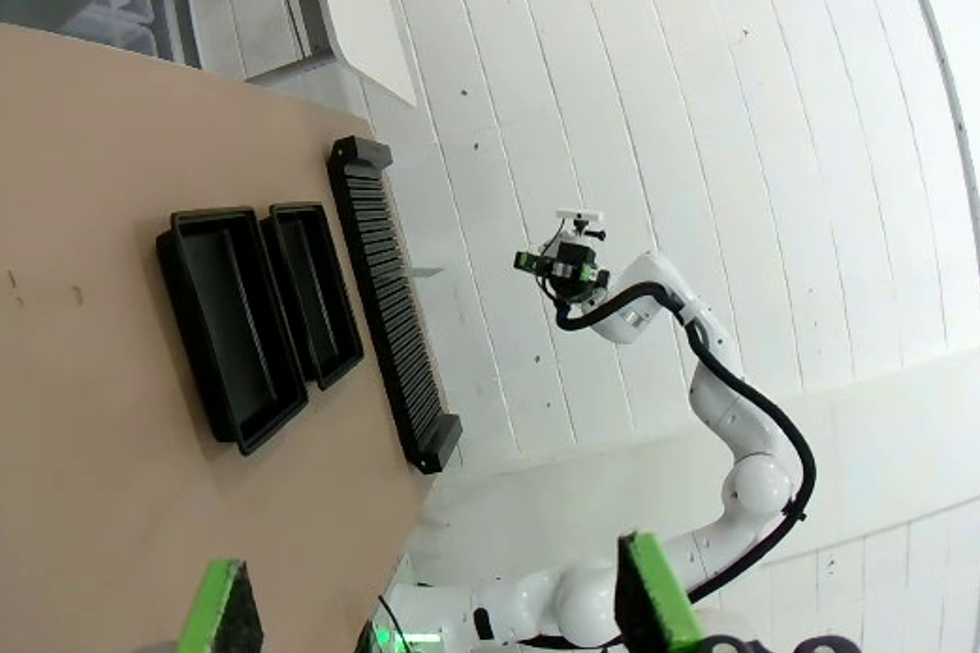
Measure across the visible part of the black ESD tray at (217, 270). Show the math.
True span ≈ 18.9 cm
Opposite edges: (200, 212), (266, 439)
Span in pixels = √((266 - 200)² + (439 - 212)²) = 236 px
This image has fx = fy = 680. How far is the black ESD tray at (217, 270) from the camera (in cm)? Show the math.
Distance from the camera = focal length × true span / span in pixels = 680 × 18.9 / 236 = 54.5 cm
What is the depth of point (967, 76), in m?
1.686
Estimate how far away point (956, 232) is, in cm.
181.0
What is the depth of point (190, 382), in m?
0.486
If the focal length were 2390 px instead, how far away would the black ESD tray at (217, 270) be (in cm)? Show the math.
Distance from the camera = focal length × true span / span in pixels = 2390 × 18.9 / 236 = 191.4 cm
